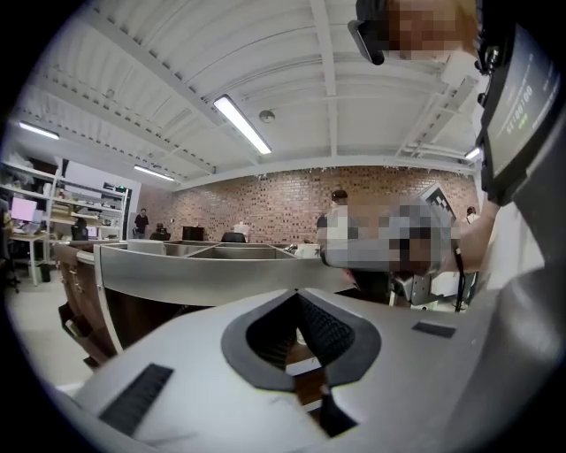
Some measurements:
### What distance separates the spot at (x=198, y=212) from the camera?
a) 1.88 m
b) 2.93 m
b

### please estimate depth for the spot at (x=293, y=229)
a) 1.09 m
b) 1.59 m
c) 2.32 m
c

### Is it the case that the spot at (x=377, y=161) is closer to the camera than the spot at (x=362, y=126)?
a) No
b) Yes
a

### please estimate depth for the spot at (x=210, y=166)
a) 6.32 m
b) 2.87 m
b

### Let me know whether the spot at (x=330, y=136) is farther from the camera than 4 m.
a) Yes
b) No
b

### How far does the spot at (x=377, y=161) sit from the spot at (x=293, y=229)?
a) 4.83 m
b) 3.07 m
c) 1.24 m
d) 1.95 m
d

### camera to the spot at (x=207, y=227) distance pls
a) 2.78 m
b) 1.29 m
a

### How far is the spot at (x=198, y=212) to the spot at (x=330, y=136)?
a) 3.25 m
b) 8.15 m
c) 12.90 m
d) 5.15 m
a

